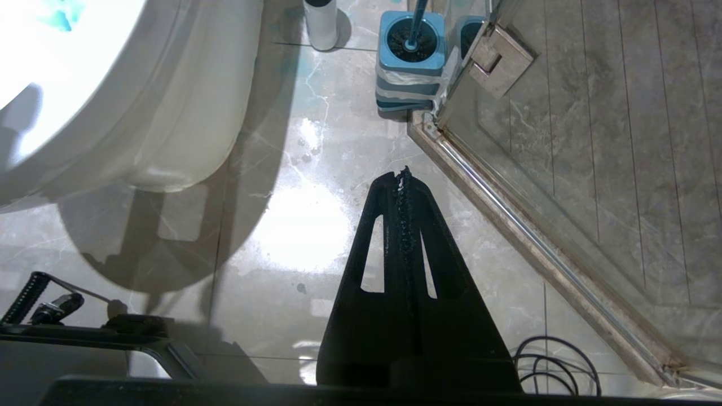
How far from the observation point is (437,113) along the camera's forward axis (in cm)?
63.5

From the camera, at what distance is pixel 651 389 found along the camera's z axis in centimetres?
59.8

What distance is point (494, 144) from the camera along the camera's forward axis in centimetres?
55.2

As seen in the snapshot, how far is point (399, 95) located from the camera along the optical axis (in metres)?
0.614

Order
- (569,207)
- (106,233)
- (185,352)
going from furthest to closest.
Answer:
(106,233) → (569,207) → (185,352)

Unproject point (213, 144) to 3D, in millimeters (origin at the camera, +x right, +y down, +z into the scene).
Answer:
(-262, -106, 633)

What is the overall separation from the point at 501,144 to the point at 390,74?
19.9 cm

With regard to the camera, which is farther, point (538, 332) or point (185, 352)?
point (538, 332)

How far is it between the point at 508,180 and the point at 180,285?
579mm

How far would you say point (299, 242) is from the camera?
653 millimetres

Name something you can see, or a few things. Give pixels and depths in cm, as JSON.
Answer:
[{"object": "metal hinge", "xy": [499, 56], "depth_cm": 42.4}, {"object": "brush", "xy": [417, 17], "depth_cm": 52.6}]

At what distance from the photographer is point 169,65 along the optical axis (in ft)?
1.119

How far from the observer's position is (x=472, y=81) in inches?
19.02

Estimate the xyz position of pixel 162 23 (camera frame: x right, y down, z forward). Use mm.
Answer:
(-159, -143, 286)

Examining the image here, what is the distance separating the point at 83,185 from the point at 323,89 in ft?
1.553

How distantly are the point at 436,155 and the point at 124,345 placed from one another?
1.770 feet

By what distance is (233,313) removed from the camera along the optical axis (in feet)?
2.046

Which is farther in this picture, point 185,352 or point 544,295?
point 544,295
